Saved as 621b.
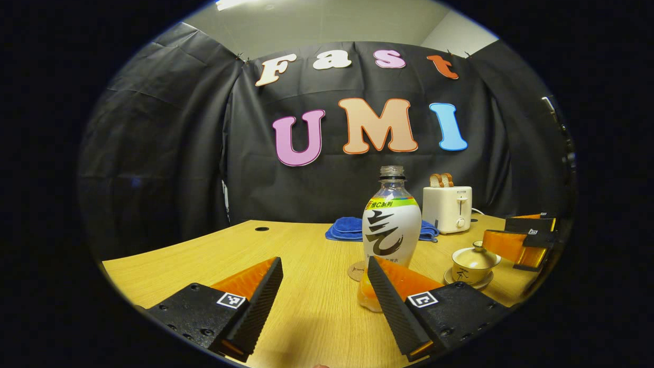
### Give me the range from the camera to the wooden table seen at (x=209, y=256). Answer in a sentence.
Measured from the camera, the wooden table seen at (x=209, y=256) is 29.7 cm away.

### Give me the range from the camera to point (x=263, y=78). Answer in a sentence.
The distance between the lens and point (x=263, y=78) is 79.5 cm.

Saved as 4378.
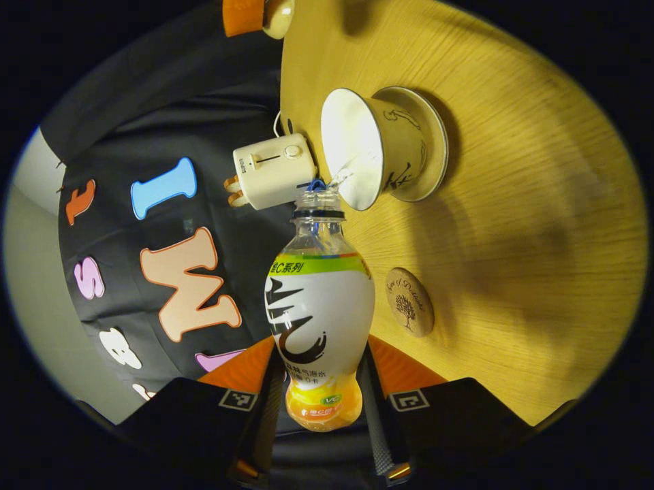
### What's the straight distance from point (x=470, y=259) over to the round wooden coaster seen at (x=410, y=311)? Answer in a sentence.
A string stretched from point (x=470, y=259) to the round wooden coaster seen at (x=410, y=311) would measure 12.2 cm.

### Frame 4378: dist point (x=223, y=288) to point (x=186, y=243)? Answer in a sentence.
The estimated distance from point (x=186, y=243) to point (x=223, y=288) is 21.0 cm.

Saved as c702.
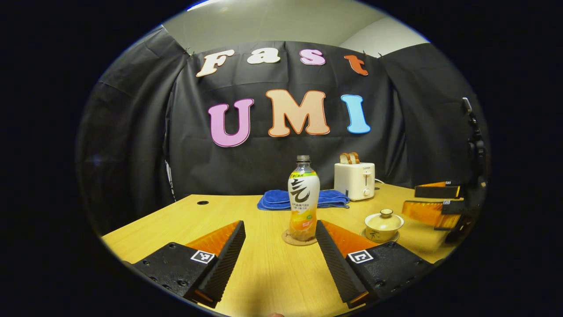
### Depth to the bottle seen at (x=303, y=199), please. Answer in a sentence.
The camera is separated from the bottle seen at (x=303, y=199) by 24.2 cm.

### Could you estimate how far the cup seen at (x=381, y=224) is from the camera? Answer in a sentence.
From the viewpoint of this photo, the cup seen at (x=381, y=224) is 18.4 cm away.

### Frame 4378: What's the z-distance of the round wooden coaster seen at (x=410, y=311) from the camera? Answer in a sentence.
The distance from the camera to the round wooden coaster seen at (x=410, y=311) is 22.4 cm.

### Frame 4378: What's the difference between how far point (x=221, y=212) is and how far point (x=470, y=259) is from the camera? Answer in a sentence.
Point (x=221, y=212) sits deeper in the scene than point (x=470, y=259), by 50.8 cm.

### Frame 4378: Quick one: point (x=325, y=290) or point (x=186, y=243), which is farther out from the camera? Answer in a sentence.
When point (x=186, y=243) and point (x=325, y=290) are compared by camera distance, the farther is point (x=186, y=243).

